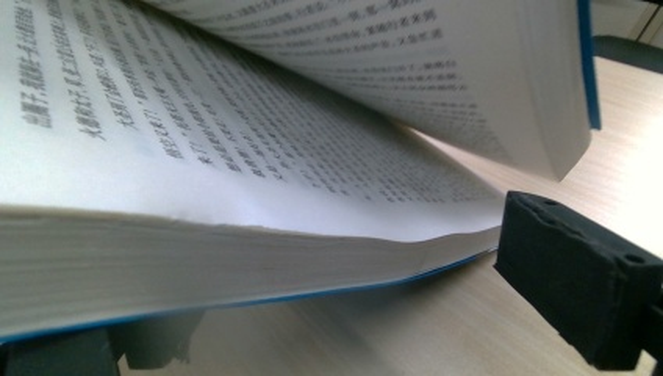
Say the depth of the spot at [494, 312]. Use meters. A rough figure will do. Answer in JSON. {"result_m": 0.16}
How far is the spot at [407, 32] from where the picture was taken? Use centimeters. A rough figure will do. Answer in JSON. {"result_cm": 10}
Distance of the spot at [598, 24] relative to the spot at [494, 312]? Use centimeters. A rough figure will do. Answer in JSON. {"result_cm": 147}
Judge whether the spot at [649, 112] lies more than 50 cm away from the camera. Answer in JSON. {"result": false}
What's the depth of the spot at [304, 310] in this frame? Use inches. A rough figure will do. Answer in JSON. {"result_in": 6}
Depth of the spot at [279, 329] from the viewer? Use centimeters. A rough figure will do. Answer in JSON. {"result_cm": 15}
